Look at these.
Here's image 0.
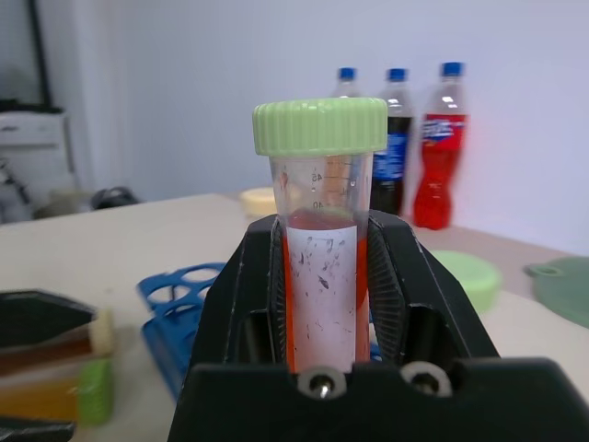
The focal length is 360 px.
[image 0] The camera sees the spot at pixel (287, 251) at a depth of 4 inches.
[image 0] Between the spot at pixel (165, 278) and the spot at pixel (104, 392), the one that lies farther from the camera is the spot at pixel (165, 278).
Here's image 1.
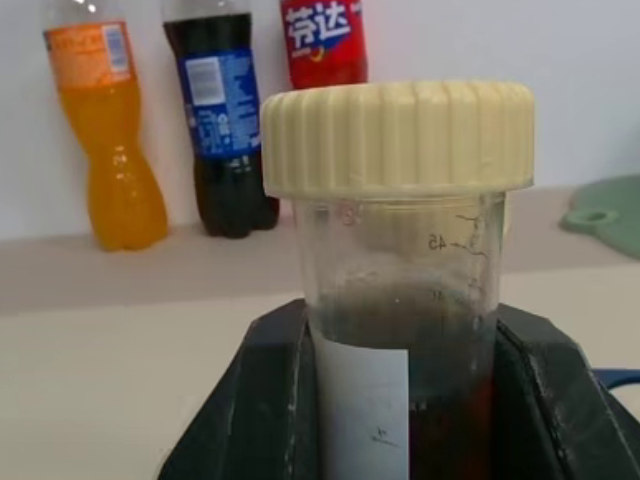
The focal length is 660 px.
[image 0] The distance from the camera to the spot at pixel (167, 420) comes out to 8 inches.
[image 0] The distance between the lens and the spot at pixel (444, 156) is 22 inches.
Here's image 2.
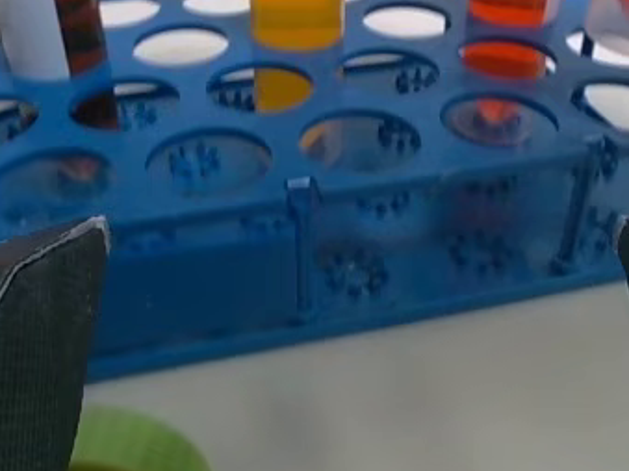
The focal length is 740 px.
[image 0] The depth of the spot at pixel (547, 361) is 2 inches.
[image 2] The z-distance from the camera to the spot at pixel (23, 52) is 8 inches.
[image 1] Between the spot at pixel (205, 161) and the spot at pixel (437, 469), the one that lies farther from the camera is the spot at pixel (205, 161).
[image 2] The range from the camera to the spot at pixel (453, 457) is 6 inches.
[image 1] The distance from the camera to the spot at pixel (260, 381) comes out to 3 inches.
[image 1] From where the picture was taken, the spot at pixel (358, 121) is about 3 inches away.
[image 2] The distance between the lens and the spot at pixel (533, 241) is 8 inches.
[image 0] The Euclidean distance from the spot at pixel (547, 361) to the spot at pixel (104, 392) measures 9 inches.
